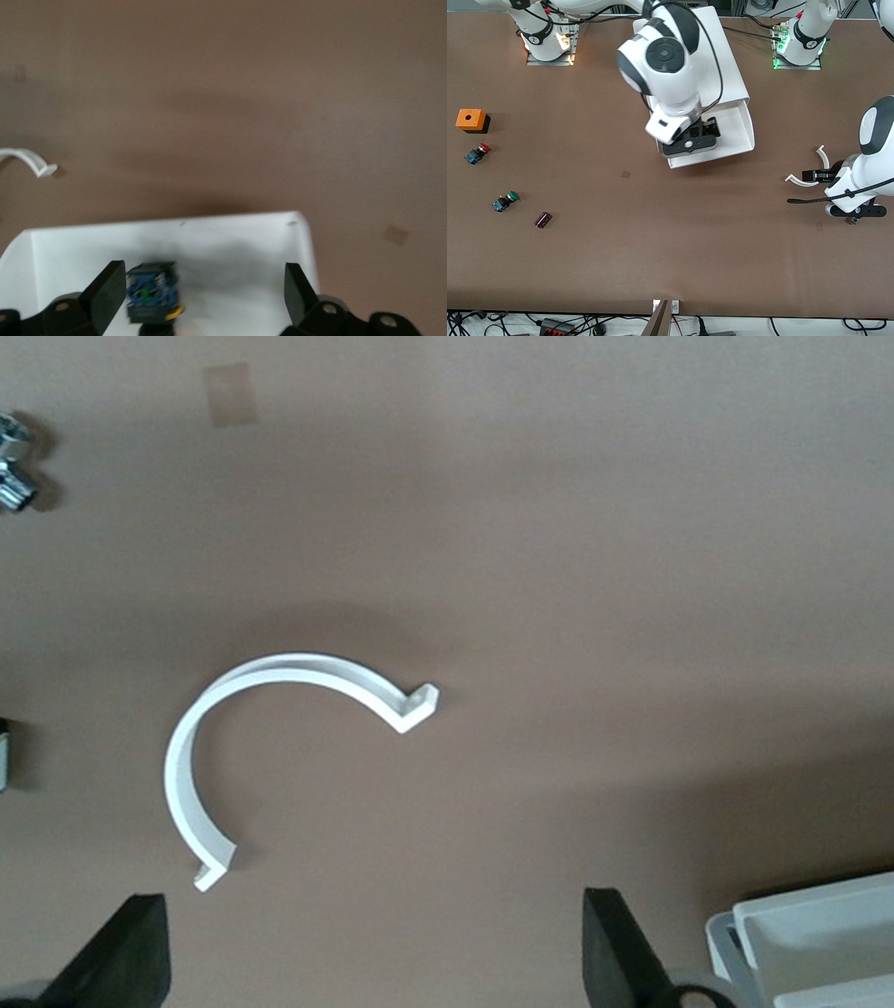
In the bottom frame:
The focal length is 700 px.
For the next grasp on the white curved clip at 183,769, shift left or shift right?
left

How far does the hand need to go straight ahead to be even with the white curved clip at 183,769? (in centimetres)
26

